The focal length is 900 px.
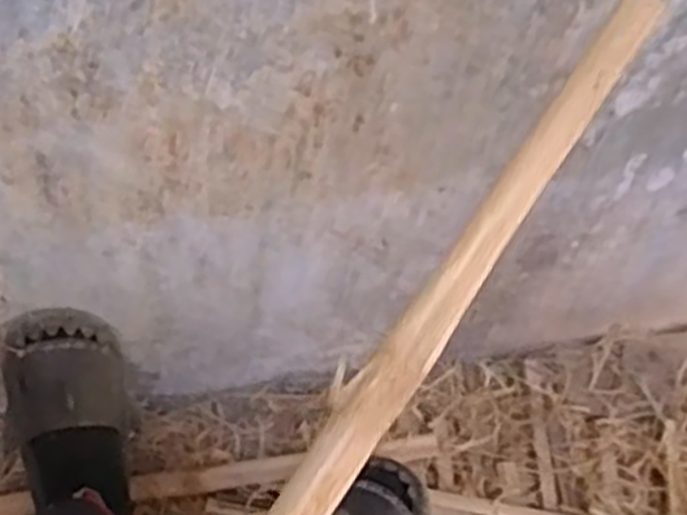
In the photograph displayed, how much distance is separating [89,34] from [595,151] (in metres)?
0.521

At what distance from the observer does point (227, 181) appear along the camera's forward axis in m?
0.846

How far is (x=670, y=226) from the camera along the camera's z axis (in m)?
1.098

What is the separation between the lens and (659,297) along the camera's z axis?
3.976ft

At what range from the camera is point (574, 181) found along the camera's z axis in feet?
3.212

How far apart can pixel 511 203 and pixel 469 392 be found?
0.827 meters

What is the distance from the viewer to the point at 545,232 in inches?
40.61

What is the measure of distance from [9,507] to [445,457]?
0.507m

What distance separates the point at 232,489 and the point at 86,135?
0.467 meters

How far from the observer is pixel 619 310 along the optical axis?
3.976 ft

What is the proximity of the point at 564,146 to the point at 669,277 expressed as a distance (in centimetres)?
89.2

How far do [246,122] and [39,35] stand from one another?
7.97 inches

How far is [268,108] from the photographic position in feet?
2.605

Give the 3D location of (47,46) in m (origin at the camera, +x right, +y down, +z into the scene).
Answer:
(-0.236, -0.169, 0.683)

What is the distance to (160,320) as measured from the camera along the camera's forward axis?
0.988 m

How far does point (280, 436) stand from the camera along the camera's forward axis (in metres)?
1.089

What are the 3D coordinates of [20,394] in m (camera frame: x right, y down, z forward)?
(-0.346, 0.147, 0.912)

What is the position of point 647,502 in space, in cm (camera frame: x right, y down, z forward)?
(32.7, 27.4, 107.9)
